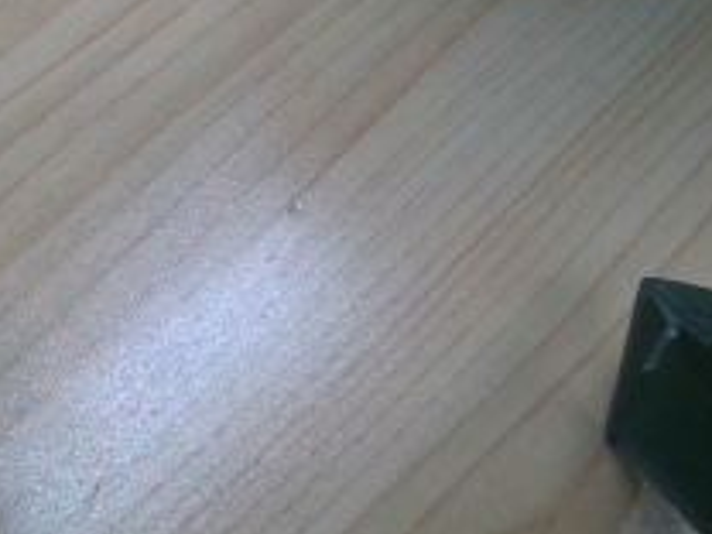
Give the depth of point (11, 213) relative to the camera.
(1) 104mm
(2) 61mm

(1) 104mm

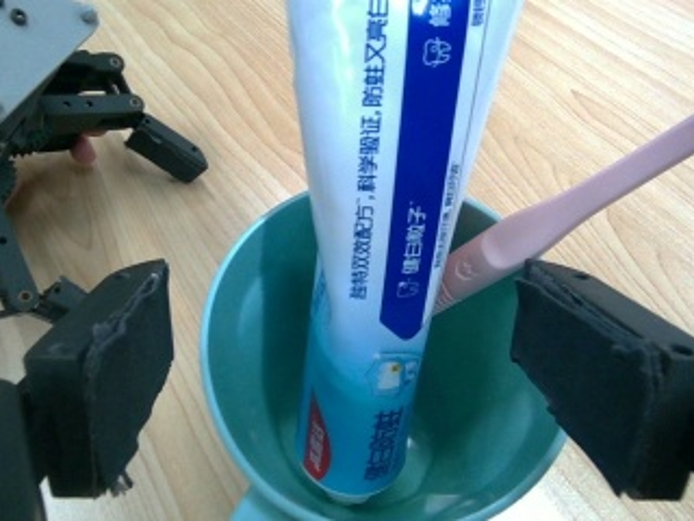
Give the depth of the pink toothbrush seen at (593, 185) relative to the camera.
(1) 58mm
(2) 102mm

(2) 102mm

